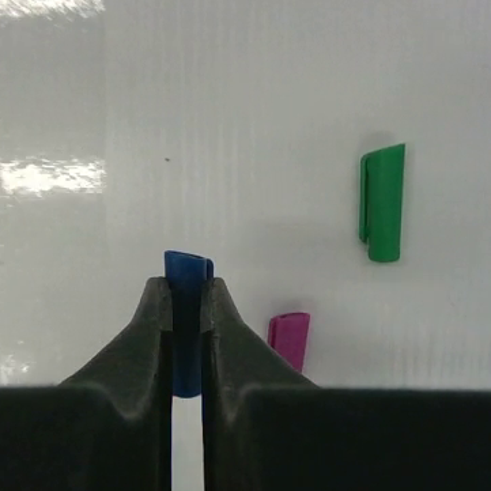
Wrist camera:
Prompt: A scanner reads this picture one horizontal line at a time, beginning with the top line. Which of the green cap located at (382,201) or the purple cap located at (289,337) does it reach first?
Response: the green cap

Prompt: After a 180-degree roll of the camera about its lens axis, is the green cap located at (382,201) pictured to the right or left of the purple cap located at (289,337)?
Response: left

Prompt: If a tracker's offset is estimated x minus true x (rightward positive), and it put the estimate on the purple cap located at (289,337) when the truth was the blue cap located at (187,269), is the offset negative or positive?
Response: positive

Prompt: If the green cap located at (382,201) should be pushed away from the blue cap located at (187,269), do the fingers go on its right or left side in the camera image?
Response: left

